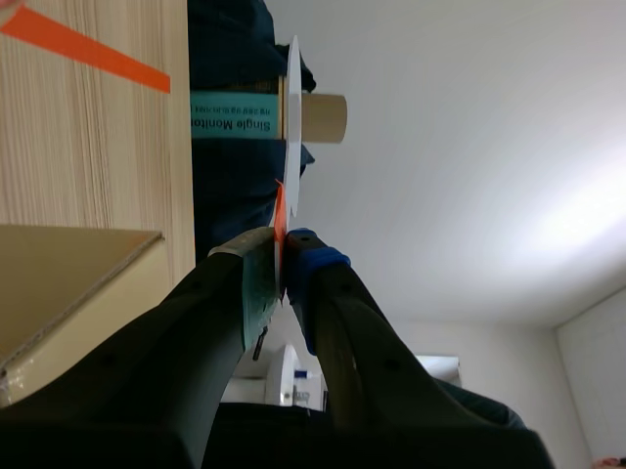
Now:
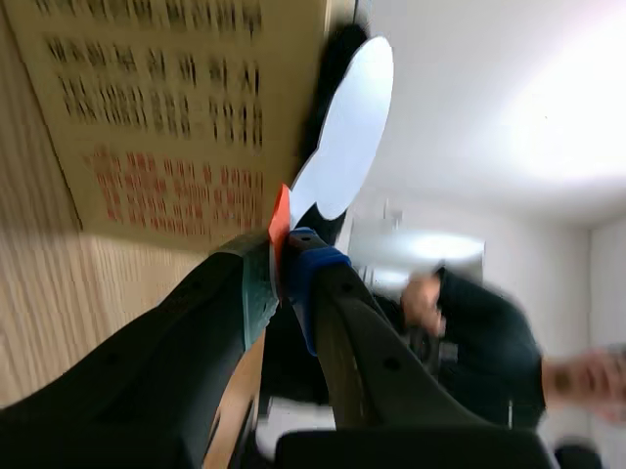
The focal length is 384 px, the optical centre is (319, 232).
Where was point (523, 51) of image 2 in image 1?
[444, 190]
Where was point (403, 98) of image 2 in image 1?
[348, 236]
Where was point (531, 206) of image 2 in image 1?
[493, 313]
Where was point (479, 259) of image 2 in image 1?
[456, 373]
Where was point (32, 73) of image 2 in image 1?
out of view
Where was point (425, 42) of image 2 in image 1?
[357, 191]
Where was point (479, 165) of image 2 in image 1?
[434, 283]
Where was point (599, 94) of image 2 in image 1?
[518, 216]
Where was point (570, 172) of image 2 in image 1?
[518, 280]
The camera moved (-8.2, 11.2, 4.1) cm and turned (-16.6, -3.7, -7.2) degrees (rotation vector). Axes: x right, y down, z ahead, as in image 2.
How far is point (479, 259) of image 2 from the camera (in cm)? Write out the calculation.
Match in image 1: (456, 373)
Lens distortion: small
Without the rotation = (456, 373) rotated by (16.6, 3.7, 7.2) degrees = (463, 274)
Parallax in x = 463 - 479 = -16 px
Pixels from centre = 463 - 319 = 144 px
Depth = (focal length × move right - pixels from centre × move ahead) / parallax = (384 × (-8.2) - 144 × 4.1) / (-16) = (-3148.8 - 590.4) / (-16) = -3739.2 / (-16) = 233.7 cm
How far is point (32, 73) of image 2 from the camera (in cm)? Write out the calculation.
Match in image 1: out of view, so can't triangulate
Depth by eye ≈ 12.7 cm
